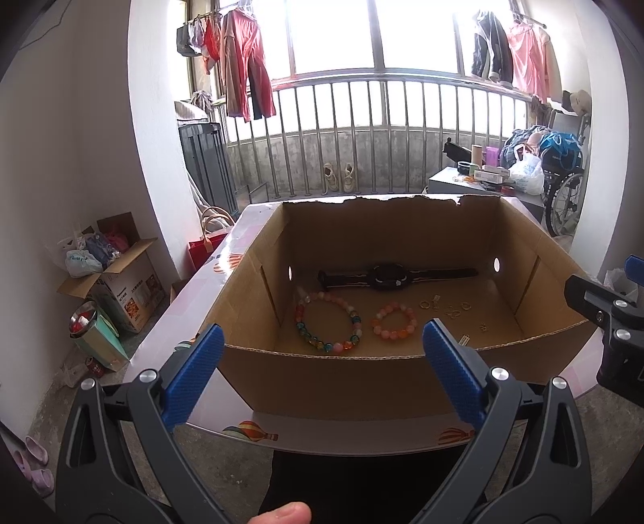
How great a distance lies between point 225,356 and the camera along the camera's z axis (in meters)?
0.127

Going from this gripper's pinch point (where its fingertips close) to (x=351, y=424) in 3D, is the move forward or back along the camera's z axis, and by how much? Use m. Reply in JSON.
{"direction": "forward", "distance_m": 0.037}

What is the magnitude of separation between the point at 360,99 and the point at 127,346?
2180 millimetres

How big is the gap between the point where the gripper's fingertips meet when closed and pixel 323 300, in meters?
0.171

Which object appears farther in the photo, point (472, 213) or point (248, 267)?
point (472, 213)

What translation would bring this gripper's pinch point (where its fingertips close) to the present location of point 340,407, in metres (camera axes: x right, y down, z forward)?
(0.012, 0.071, 0.021)

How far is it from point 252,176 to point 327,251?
2.062 meters

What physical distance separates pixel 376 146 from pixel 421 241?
179.3 cm

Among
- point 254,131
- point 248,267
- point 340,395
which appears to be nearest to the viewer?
point 340,395

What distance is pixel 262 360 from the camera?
0.122m

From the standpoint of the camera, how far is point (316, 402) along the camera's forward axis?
147mm

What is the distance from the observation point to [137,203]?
81.0 centimetres

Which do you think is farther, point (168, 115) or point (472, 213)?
point (168, 115)

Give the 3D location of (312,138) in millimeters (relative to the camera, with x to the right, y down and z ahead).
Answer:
(-93, -978, 1879)

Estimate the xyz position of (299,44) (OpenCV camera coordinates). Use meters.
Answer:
(-0.211, -1.853, 1.558)

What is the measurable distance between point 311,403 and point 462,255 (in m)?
0.274

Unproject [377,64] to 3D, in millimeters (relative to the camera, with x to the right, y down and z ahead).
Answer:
(453, -1614, 1574)

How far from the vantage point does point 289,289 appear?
31.1 centimetres

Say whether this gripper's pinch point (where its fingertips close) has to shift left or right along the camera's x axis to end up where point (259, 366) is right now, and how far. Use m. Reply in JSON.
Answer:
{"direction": "left", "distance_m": 0.036}

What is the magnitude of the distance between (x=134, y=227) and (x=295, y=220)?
100.1 cm

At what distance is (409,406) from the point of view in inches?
5.70

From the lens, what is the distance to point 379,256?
322mm

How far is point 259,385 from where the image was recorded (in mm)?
143

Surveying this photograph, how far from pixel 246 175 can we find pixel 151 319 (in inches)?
62.83

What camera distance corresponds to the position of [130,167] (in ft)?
2.369

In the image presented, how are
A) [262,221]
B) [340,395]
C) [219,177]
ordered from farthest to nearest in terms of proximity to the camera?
[219,177] > [262,221] > [340,395]
